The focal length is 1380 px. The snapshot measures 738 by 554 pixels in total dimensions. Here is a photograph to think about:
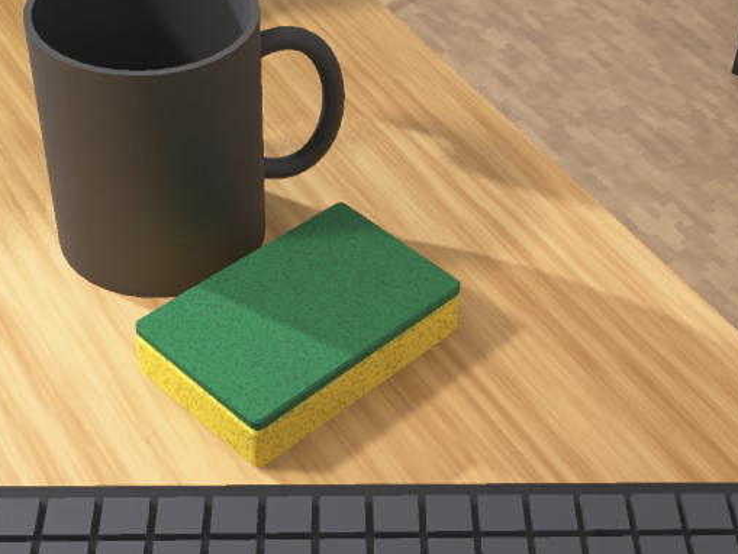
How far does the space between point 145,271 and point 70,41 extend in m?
0.10

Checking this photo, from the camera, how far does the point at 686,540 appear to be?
1.612 ft

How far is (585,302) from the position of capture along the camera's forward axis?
602 mm

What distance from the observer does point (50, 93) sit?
0.54 meters

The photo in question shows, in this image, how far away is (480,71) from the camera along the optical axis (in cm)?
233.2

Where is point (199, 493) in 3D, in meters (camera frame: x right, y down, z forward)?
(-0.061, 0.078, 0.502)

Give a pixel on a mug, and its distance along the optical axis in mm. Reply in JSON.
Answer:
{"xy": [167, 134], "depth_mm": 539}

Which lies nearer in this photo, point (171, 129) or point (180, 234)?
point (171, 129)

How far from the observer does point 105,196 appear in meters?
0.56

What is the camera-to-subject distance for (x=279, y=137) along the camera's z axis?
68.3cm

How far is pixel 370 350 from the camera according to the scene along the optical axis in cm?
54.1

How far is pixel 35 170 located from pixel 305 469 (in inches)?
8.68

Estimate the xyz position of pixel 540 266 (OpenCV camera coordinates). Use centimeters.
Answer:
(7.7, -0.5, 61.9)

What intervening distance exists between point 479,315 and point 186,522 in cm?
16.9

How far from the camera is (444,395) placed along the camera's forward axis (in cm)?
55.9

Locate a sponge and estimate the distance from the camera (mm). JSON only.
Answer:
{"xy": [297, 331], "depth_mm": 544}

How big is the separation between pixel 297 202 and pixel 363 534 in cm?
20.4
